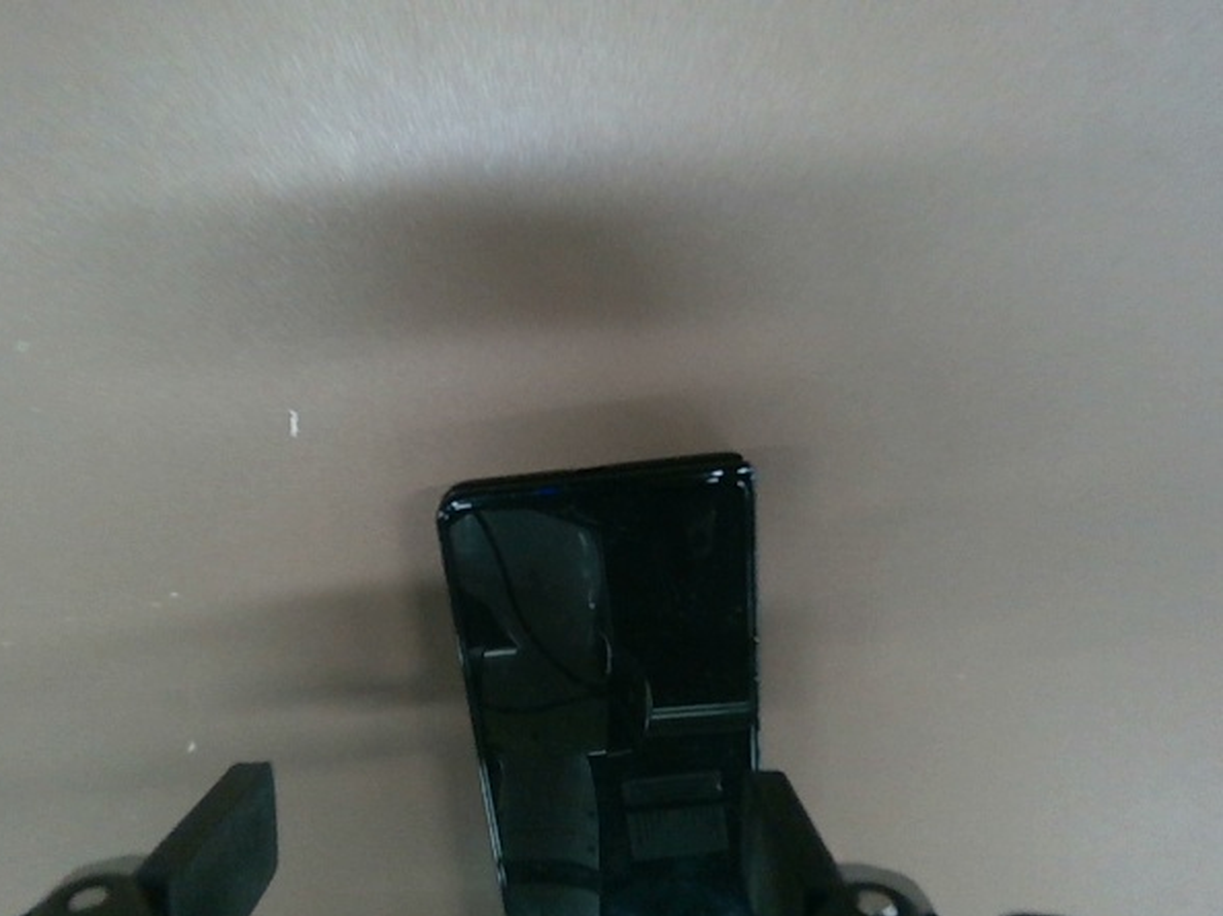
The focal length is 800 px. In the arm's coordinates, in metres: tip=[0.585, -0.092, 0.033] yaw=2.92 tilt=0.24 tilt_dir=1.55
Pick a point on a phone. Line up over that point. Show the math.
Phone: pixel (606, 680)
Where the gripper would land: (517, 701)
Error right in the picture ≈ 0.021 m
Error up in the picture ≈ 0.006 m
Picture right, in the arm's axes = (cos(yaw), sin(yaw)) = (cos(2.92), sin(2.92)) = (-0.976, 0.220)
Picture up, in the arm's axes = (-sin(yaw), cos(yaw)) = (-0.220, -0.976)
Move = error right × picture right + error up × picture up = 0.021 × (-0.976, 0.220) + 0.006 × (-0.220, -0.976) = (-0.022, -0.001) m
New position = tip + move = (0.585, -0.092) + (-0.022, -0.001) = (0.563, -0.093) m
Distance to move = √((-0.022)² + (-0.001)²) = 0.022 m
Lined up already (within 0.02 m)? 0.022 ≥ 0.02, so no
